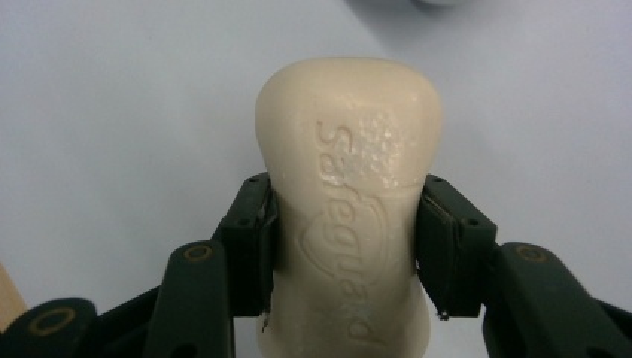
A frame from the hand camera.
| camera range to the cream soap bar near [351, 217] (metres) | 0.070 |
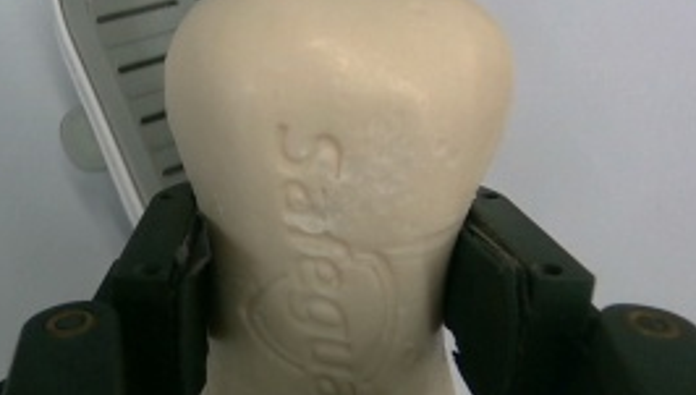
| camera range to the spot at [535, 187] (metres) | 0.230 |
